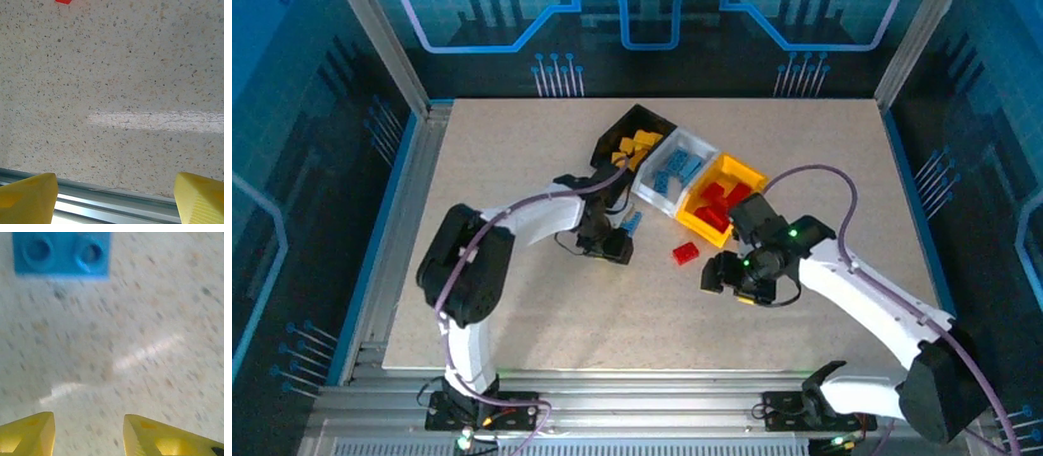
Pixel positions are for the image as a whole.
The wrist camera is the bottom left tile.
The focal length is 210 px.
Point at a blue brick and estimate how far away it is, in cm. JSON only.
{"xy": [61, 246], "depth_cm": 6.7}
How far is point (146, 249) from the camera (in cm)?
9.0
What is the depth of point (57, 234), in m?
0.066
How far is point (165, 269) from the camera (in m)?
0.095
